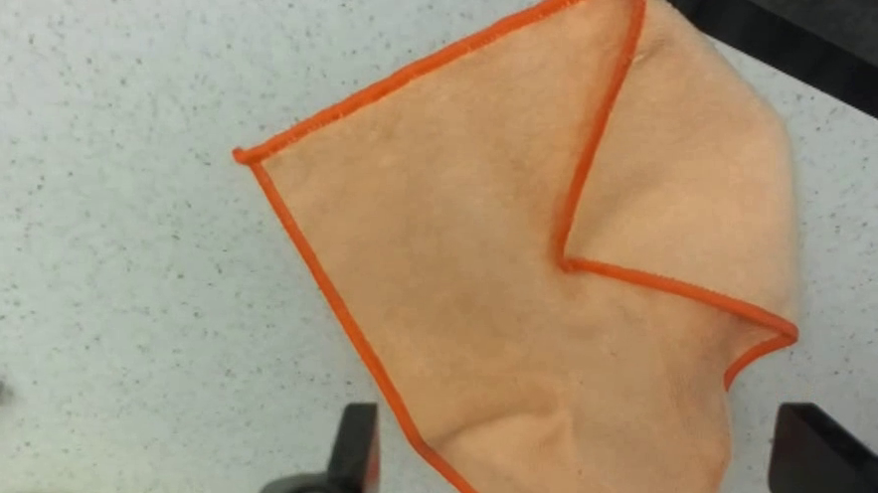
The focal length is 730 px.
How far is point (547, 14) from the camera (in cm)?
27.1
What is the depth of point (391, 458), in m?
0.356
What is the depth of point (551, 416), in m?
0.335
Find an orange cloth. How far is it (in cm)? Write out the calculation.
Pixel: (533, 198)
Opposite edges: (450, 46), (718, 483)
Apparent span = sqrt((718 - 450)^2 + (483 - 46)^2) = 513 px
Real span ≈ 21.3 cm
Distance from the camera = focal length * real span / apparent span = 730 * 21.3 / 513 = 30.3 cm
